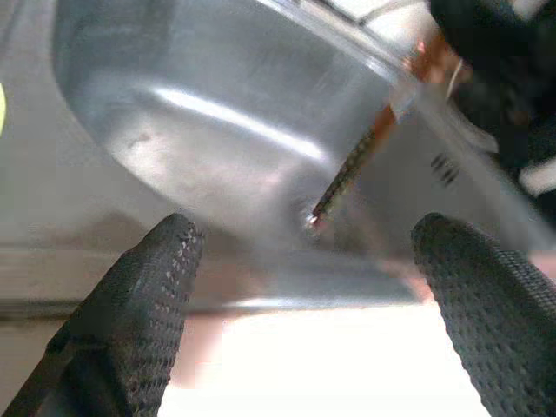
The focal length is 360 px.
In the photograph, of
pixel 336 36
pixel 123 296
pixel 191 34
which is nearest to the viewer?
pixel 123 296

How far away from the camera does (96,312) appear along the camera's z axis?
0.061m

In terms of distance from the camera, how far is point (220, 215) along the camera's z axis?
418 mm

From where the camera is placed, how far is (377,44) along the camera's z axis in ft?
1.865

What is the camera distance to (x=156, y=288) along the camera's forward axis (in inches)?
2.73

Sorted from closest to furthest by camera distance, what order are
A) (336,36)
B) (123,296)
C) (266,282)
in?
1. (123,296)
2. (266,282)
3. (336,36)

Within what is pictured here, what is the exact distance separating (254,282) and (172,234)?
5.3cm

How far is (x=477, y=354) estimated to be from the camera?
73 millimetres

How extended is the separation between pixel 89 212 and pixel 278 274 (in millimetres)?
72

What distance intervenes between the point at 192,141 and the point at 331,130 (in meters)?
0.221

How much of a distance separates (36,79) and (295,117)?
415 mm

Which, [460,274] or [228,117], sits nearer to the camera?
[460,274]

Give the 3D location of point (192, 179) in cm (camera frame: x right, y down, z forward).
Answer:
(-10.6, -3.6, 42.3)

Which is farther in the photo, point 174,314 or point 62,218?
point 62,218

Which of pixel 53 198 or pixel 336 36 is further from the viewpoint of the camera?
pixel 336 36

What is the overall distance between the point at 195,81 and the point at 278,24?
123 millimetres

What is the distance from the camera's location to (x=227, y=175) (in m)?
0.461

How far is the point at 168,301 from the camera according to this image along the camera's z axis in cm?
7.5

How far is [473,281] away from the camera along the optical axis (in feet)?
0.251

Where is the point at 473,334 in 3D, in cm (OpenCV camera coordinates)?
(4.1, 2.7, 7.5)

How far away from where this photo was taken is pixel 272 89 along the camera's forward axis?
486mm

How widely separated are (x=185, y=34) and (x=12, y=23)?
0.261 metres

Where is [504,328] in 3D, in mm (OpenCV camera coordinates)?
(43, 23, 66)
